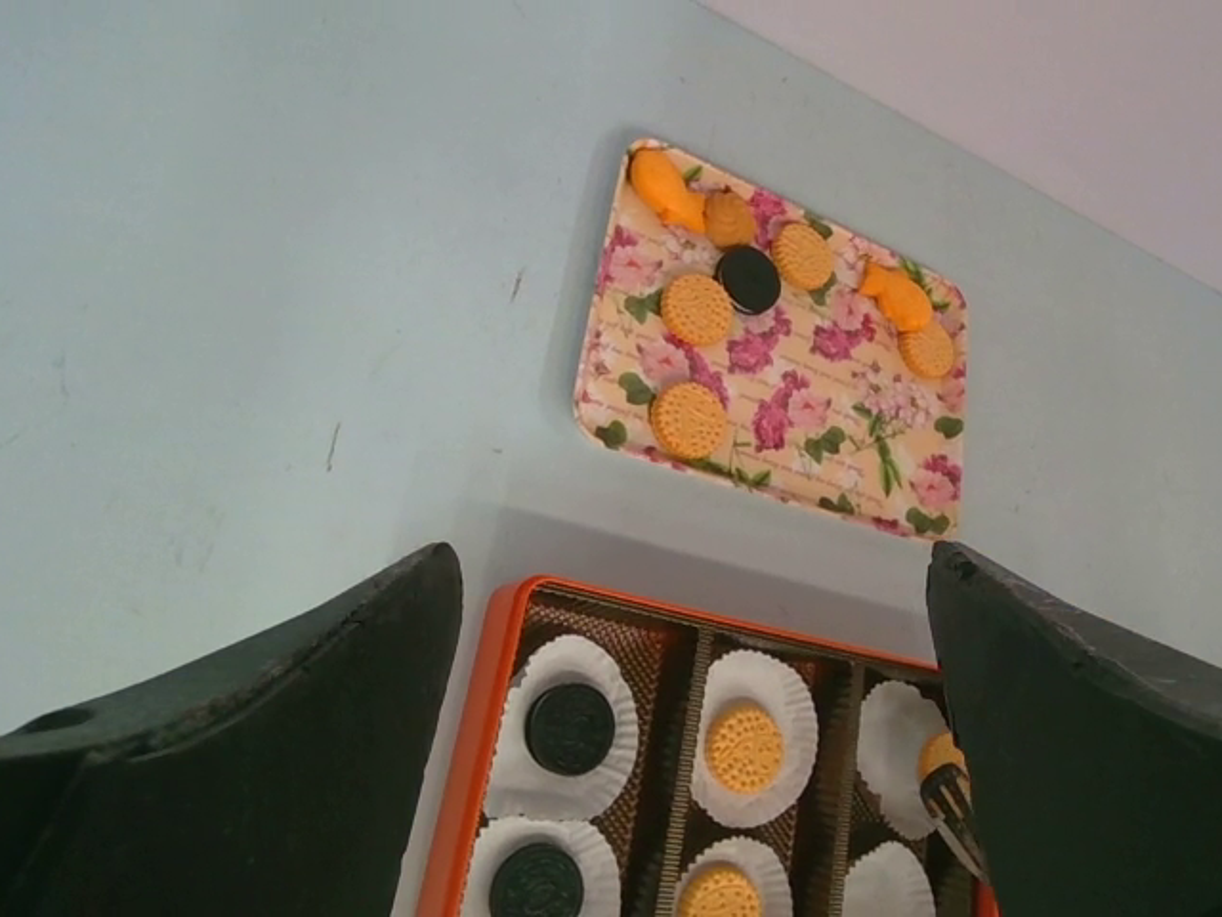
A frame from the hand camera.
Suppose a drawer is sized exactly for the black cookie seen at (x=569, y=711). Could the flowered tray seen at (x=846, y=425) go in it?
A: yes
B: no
B
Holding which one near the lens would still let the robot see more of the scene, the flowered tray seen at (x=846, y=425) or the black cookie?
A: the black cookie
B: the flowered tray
A
